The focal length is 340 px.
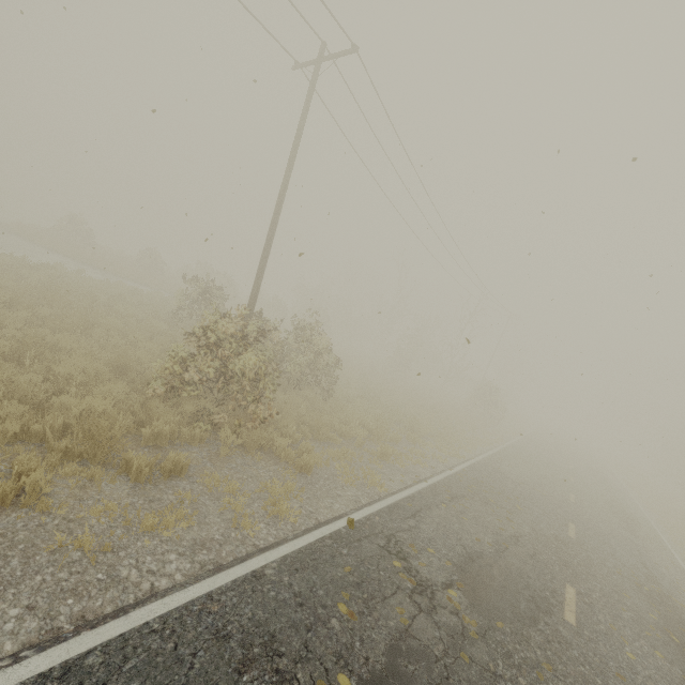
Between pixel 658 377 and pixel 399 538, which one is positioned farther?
pixel 658 377

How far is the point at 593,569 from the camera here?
8.45 meters

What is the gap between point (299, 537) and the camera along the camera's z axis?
17.7 feet

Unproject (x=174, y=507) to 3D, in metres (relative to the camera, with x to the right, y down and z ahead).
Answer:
(-2.51, 2.48, 5.13)

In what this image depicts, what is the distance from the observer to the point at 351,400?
50.2 feet

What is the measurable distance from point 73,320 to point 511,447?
22297 mm

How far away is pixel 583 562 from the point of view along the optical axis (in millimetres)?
8633

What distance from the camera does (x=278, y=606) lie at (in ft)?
13.2

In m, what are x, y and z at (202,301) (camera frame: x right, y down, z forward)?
(-6.15, -1.82, 15.09)

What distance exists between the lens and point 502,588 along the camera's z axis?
6.12 meters

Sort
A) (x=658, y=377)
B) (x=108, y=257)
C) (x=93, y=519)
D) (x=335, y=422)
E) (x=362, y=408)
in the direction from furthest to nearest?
(x=658, y=377), (x=108, y=257), (x=362, y=408), (x=335, y=422), (x=93, y=519)

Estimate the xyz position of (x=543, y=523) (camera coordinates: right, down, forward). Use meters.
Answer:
(5.93, 5.36, 10.12)

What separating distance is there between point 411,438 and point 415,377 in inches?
1042

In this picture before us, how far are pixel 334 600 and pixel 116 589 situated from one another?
2.53 metres

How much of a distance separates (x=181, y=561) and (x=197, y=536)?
50cm

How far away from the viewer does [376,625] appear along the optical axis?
4.28 meters

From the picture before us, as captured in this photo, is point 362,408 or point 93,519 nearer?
point 93,519

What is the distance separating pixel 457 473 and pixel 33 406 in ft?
37.7

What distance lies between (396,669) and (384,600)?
0.93m

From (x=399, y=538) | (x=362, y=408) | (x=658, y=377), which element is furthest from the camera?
(x=658, y=377)

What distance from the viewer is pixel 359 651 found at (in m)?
3.85

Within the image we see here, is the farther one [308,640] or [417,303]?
[417,303]
